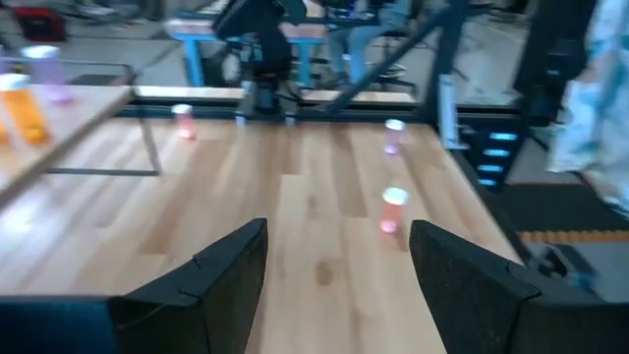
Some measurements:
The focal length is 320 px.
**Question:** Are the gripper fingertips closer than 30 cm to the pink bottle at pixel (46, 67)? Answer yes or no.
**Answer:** No

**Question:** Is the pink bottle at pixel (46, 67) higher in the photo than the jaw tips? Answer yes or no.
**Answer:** Yes

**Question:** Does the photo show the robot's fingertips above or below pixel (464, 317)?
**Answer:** Above

